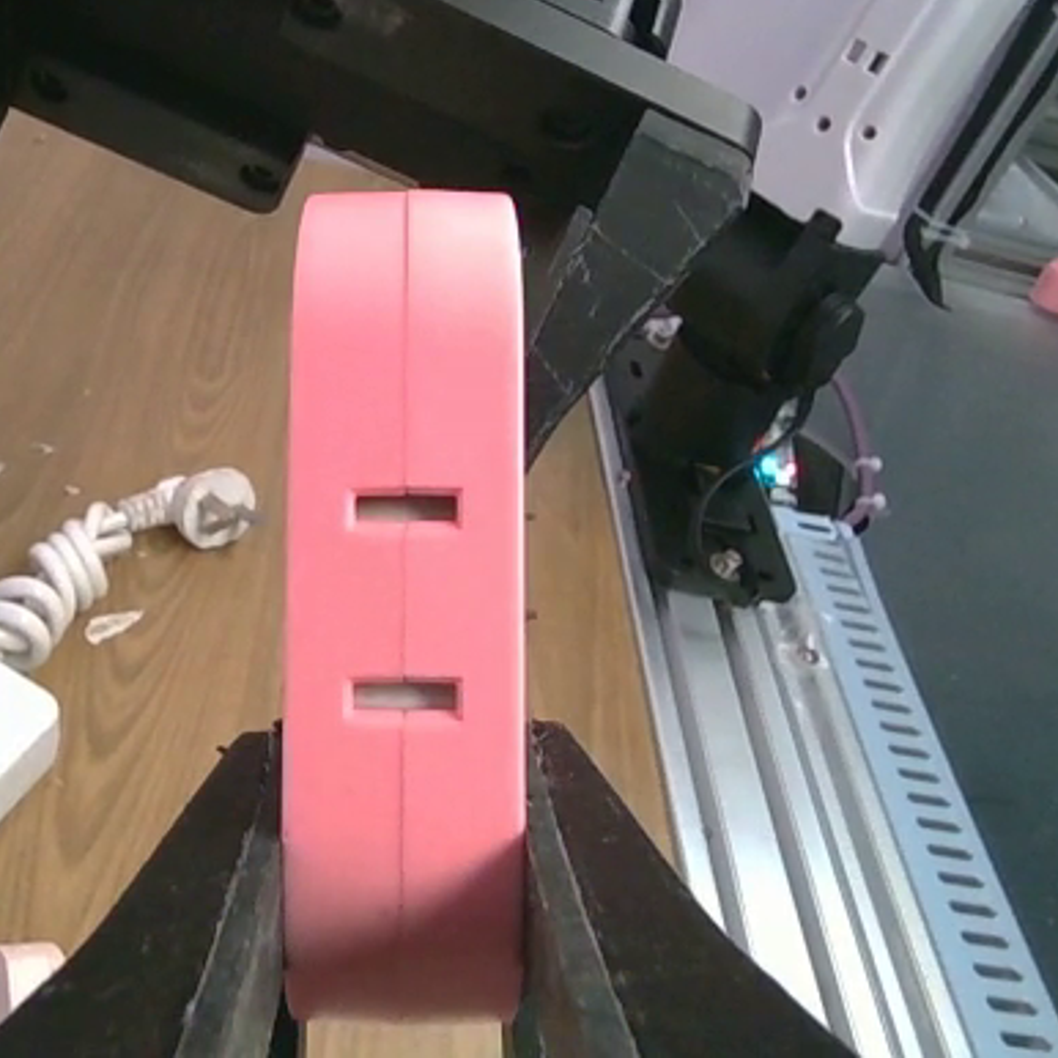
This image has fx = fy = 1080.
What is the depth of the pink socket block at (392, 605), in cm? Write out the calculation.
True size ≈ 1.6 cm
Edge pixels: (289, 605), (522, 605)
Apparent size = 522 - 289 = 233 px
Distance = focal length · true size / apparent size = 1080 · 1.6 / 233 = 7.4 cm
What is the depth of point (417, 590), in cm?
7.2
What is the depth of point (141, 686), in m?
0.372
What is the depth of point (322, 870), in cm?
7.1
